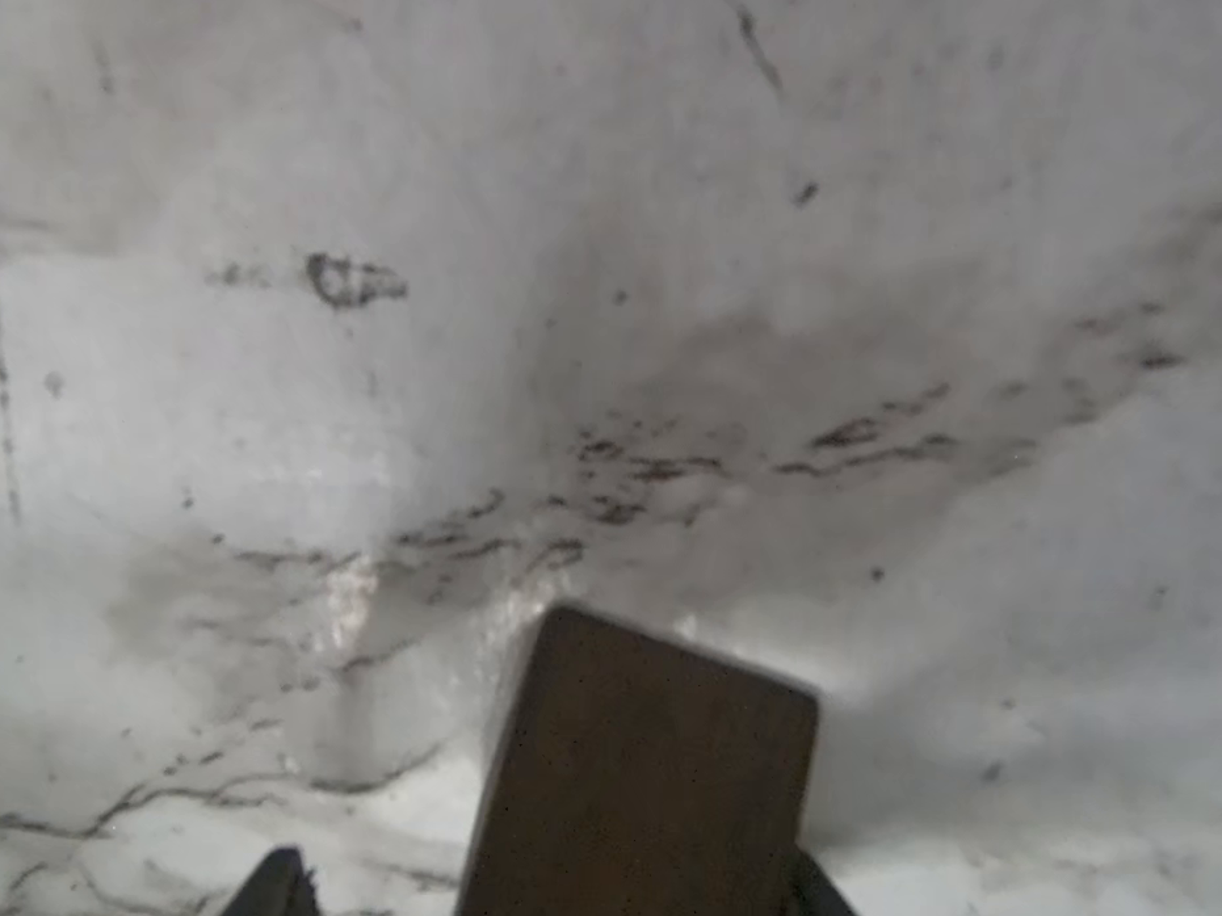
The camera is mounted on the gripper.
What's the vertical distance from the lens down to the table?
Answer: The camera is 0.074 m above the table.
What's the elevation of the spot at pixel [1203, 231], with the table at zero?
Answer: Relative to the table, the height of the spot at pixel [1203, 231] is 0.000 m.
